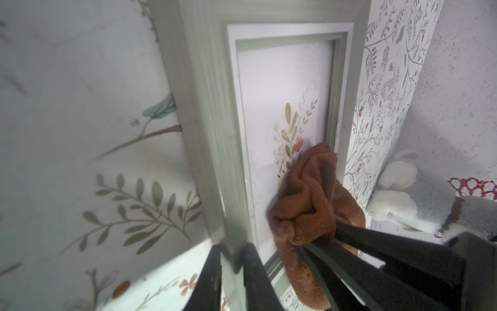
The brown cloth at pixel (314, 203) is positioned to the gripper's right.
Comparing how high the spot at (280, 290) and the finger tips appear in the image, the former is lower.
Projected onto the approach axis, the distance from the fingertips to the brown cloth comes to 1.2 in.
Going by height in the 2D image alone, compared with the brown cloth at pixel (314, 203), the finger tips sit lower.
